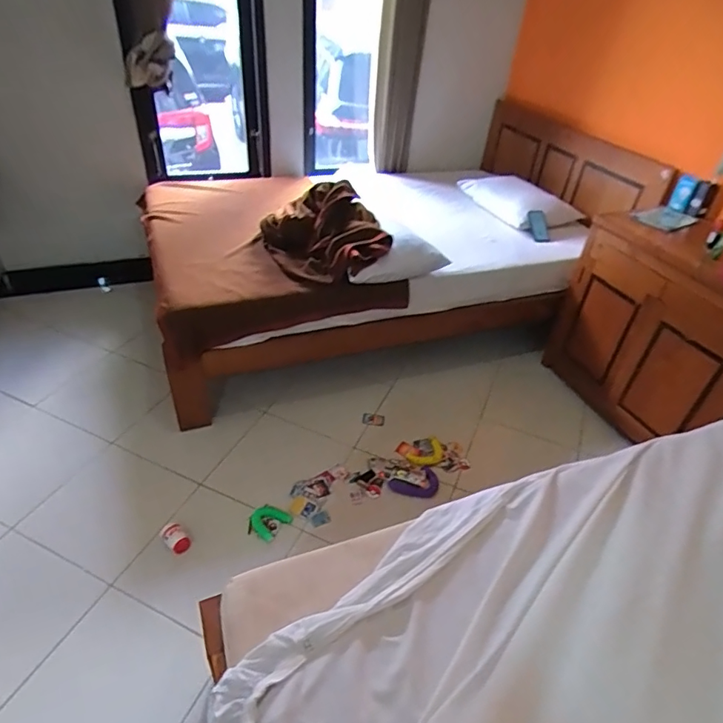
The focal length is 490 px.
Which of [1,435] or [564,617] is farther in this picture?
[1,435]

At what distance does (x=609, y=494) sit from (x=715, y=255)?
41.57 inches

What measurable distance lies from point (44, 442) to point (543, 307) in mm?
2032

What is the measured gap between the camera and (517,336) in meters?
2.256

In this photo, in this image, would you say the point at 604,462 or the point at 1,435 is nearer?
the point at 604,462

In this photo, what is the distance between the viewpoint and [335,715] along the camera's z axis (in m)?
0.791

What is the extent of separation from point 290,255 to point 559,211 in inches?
52.94

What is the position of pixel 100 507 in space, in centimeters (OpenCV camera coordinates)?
(-82.5, 46.0, 155.9)

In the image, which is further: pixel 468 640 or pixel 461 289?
pixel 461 289

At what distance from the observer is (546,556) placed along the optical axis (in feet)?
3.284

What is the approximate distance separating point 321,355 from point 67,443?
0.958m

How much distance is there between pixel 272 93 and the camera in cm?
254.8

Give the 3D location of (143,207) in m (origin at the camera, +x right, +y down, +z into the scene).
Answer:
(-1.016, -0.716, 2.298)

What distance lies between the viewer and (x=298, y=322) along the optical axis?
1.807 m

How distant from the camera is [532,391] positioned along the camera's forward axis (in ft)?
7.050

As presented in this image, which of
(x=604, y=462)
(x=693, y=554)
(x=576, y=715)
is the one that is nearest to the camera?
(x=576, y=715)

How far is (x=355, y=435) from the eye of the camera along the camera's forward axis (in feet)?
6.419

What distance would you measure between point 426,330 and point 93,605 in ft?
4.912

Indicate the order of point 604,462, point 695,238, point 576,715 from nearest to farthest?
point 576,715, point 604,462, point 695,238

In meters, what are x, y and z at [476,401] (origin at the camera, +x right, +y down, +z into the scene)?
(0.490, 0.169, 2.099)

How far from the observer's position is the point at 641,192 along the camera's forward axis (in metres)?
2.175

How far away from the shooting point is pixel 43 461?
165.0 centimetres

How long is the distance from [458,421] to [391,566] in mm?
1123
